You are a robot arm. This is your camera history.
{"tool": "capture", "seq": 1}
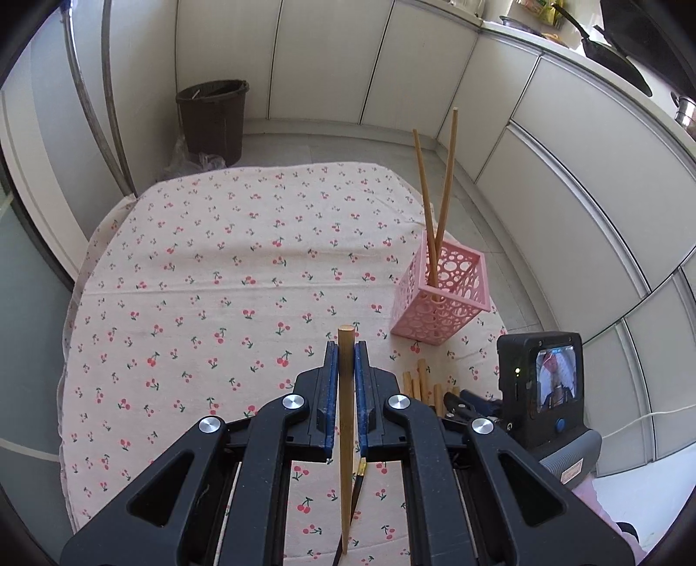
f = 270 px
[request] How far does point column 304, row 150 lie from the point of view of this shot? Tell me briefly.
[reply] 98.8 cm.
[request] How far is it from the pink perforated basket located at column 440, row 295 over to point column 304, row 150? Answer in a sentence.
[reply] My estimate is 97.5 cm.
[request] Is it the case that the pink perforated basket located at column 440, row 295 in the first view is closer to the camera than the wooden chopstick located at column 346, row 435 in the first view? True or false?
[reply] false
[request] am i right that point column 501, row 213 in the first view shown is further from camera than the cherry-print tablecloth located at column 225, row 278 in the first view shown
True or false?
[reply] true
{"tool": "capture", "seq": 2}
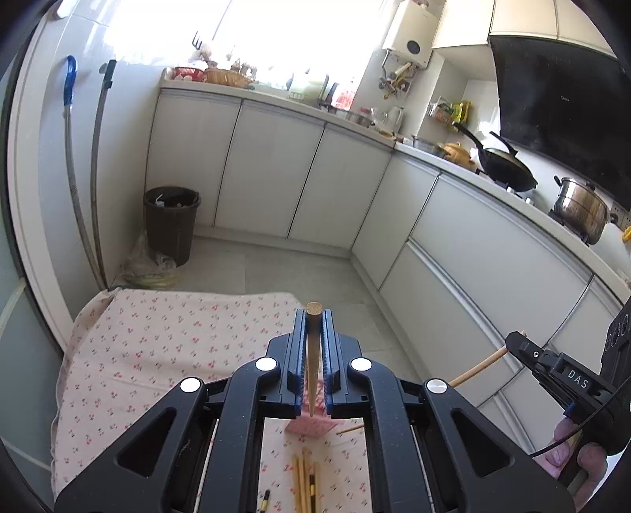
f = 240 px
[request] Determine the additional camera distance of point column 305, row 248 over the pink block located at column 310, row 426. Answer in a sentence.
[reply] It's 108.8 cm farther away.
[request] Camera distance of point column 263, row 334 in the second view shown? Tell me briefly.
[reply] About 51.5 cm.
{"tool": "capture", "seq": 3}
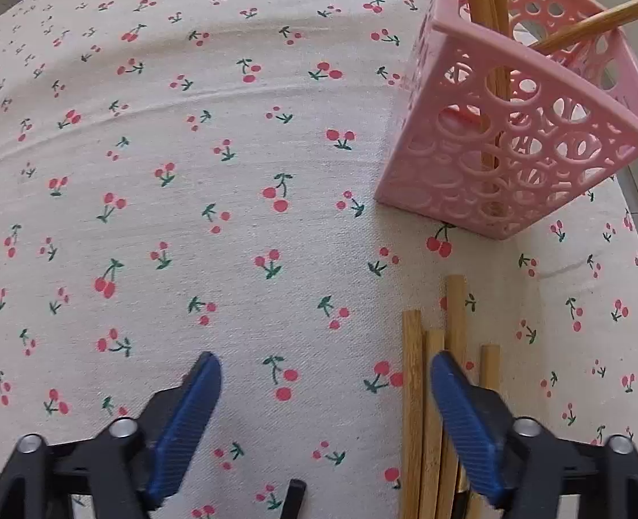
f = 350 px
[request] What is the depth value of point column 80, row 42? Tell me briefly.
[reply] About 16.6 cm from the camera.
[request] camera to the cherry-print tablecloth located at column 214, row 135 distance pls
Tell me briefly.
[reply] Close to 15.8 cm.
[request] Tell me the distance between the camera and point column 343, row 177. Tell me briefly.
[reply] 15.7 cm.
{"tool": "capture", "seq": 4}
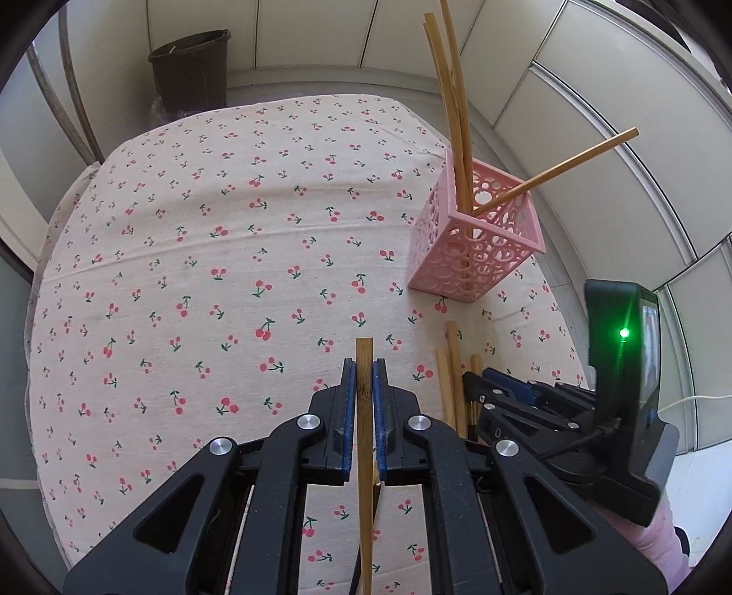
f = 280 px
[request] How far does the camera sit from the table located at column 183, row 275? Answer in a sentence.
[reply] I'd say 20.8 cm.
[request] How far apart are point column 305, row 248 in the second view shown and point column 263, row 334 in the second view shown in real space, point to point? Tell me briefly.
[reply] Looks like 92.5 cm.
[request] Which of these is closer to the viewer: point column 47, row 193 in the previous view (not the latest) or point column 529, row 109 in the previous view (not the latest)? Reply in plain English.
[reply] Looks like point column 529, row 109 in the previous view (not the latest).
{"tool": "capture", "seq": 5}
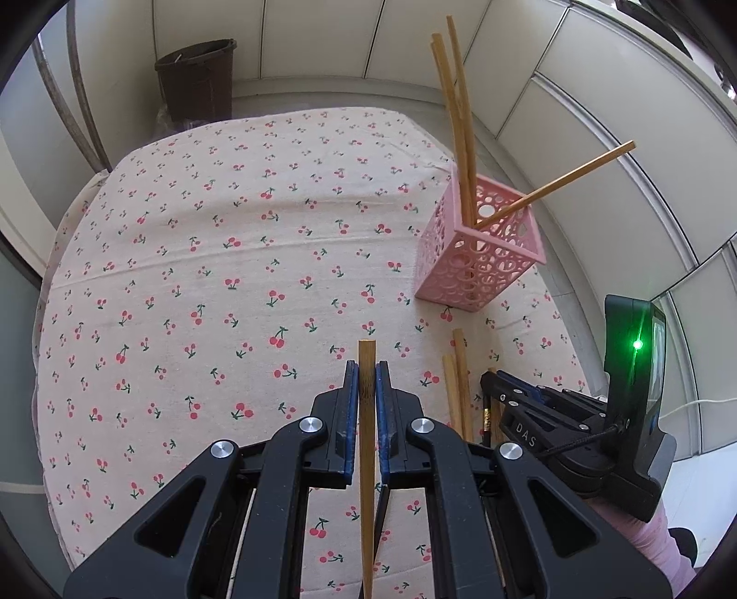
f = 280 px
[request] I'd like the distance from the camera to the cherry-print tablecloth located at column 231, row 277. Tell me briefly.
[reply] Close to 23.1 cm.
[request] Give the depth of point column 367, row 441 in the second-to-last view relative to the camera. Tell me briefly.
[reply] Looks like 12.5 cm.
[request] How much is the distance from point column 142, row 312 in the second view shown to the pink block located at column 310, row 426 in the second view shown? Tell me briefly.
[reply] Best guess: 41.9 cm.
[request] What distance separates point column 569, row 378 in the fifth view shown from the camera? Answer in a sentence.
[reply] I'd say 25.3 cm.
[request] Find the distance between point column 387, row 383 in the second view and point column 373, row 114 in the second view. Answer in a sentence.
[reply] I'd say 163.8 cm.
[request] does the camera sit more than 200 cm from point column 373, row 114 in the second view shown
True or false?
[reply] false
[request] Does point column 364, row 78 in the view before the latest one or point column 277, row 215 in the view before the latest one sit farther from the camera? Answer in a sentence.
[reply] It's point column 364, row 78 in the view before the latest one.
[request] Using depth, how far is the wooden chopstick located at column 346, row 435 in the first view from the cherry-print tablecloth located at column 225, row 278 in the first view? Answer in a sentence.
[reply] It comes to 25.2 cm.
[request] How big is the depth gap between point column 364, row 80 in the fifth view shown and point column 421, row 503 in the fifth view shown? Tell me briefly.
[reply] Approximately 70.9 cm.
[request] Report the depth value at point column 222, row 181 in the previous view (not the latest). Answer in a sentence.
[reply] I'd estimate 24.8 cm.
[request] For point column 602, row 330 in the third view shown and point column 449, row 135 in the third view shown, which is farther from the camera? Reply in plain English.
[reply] Point column 602, row 330 in the third view shown, by depth.
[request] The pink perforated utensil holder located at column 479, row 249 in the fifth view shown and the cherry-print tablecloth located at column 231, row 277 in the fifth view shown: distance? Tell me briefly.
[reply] About 20.5 cm, straight-line.
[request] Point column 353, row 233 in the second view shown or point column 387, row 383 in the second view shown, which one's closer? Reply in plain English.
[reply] Looks like point column 387, row 383 in the second view shown.
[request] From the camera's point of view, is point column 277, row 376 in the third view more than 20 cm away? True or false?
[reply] false
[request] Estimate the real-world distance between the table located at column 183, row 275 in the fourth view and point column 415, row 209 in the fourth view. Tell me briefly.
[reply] Around 23.7 cm, point to point.
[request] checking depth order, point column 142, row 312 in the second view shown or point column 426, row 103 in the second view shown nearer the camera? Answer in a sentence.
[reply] Point column 142, row 312 in the second view shown is closest.
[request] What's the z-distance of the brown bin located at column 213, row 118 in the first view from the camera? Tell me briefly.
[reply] Around 64.4 cm.
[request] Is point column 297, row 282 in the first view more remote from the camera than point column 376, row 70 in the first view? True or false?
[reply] false
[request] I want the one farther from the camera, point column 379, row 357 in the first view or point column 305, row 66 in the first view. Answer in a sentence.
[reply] Point column 305, row 66 in the first view is more distant.
